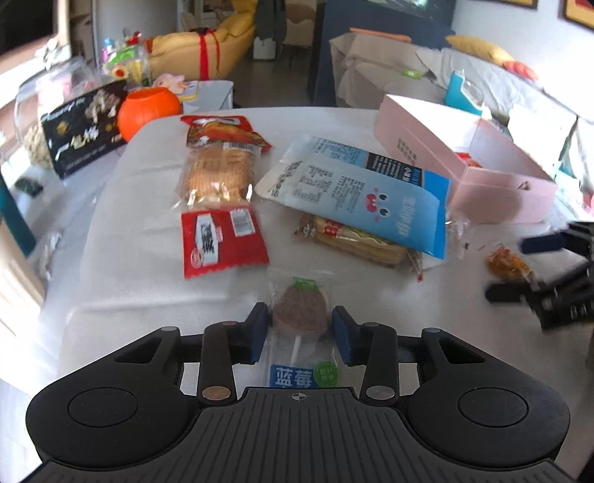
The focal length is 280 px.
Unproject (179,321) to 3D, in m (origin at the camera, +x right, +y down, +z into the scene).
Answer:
(-0.073, 0.047, 0.155)

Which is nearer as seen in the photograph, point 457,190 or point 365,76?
point 457,190

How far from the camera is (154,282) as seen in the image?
0.173m

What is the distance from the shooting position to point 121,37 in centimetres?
204.1

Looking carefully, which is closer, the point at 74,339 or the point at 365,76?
the point at 74,339

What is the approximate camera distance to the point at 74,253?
0.317 m

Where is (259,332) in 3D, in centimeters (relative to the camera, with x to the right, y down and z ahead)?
(-1.6, 3.5, 10.6)

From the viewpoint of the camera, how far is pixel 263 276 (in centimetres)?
18.6

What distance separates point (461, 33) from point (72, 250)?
91.46 inches

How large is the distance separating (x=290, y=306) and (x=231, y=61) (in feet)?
6.109

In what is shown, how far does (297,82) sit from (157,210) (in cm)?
266.9

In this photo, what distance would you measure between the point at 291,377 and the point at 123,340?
106 millimetres

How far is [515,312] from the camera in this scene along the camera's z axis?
0.584 feet

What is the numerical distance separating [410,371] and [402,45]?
1864mm

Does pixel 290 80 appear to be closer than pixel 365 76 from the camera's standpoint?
No

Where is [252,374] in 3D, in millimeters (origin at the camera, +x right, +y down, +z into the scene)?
(-24, 67, 132)

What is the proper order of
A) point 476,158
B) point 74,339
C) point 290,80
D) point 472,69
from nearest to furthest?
point 74,339, point 476,158, point 472,69, point 290,80

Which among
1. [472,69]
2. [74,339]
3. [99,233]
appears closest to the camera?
[74,339]

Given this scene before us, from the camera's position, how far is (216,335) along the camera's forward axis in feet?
0.290

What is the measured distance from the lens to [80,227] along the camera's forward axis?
0.353 m

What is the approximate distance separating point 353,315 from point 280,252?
7.0 centimetres

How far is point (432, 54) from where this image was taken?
1.310 m

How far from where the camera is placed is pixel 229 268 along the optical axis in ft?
0.614
